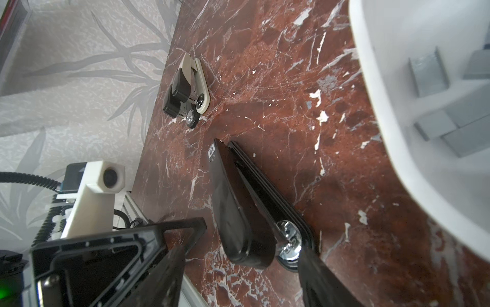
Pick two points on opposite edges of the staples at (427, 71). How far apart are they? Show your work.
True size: about 2.5 cm
Edge pixels: (423, 55), (434, 93)
Size in pixels = sqrt((434 - 423)^2 + (93 - 55)^2) = 40 px
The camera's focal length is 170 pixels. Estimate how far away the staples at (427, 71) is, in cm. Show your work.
Distance = focal length * true size / size in pixels = 170 * 2.5 / 40 = 10.6 cm
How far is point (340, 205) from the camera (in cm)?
13.2
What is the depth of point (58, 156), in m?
0.51
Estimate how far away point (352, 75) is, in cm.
14.6
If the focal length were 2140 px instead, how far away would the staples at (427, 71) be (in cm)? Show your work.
Distance = focal length * true size / size in pixels = 2140 * 2.5 / 40 = 133.8 cm
